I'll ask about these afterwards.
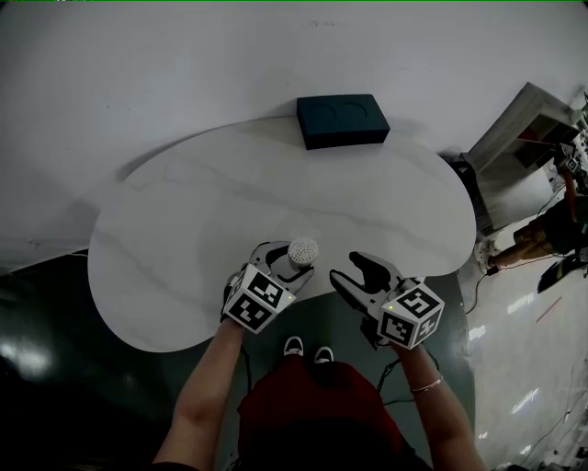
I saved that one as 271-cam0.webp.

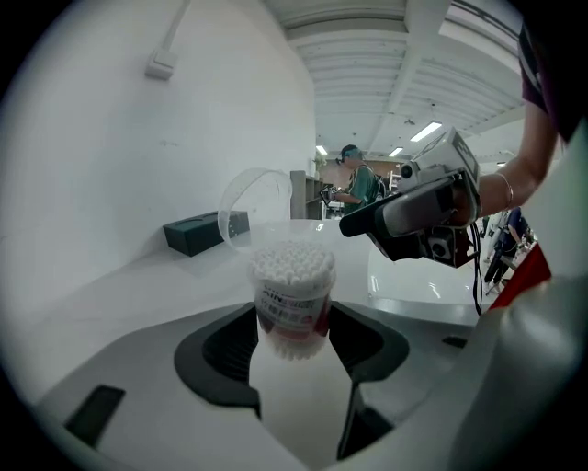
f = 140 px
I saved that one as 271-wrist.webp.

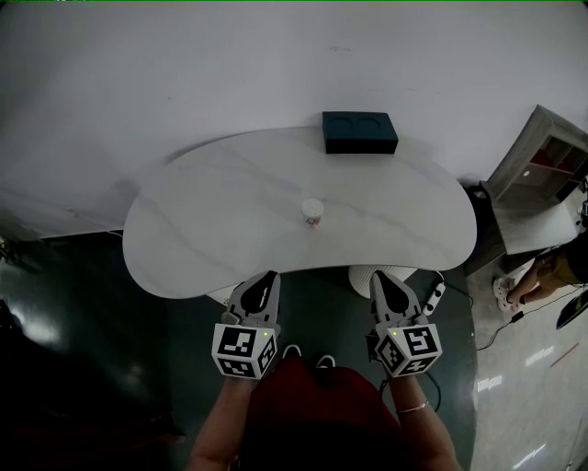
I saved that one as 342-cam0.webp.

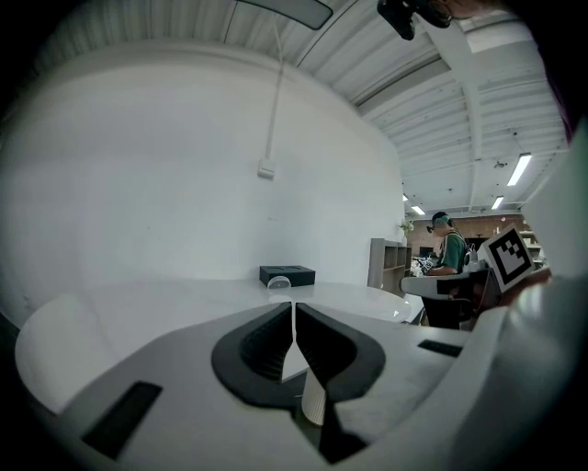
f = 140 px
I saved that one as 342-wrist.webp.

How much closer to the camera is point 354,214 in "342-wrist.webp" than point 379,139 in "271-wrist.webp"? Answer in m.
2.14 m.

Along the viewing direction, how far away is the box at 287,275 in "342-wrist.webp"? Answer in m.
0.59 m.

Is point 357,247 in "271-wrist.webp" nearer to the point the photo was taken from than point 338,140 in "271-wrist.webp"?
Yes.

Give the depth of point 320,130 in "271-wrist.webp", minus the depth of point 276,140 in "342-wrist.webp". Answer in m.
2.56 m.

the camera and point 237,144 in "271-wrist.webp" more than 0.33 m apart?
Yes.

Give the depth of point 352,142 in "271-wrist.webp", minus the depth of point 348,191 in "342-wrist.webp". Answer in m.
2.77 m.

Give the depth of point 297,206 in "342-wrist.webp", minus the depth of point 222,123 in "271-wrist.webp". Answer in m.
0.35 m.

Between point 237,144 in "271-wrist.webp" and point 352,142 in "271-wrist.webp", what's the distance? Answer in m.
4.68 m.

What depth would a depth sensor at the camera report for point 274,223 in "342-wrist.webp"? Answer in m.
0.72 m.

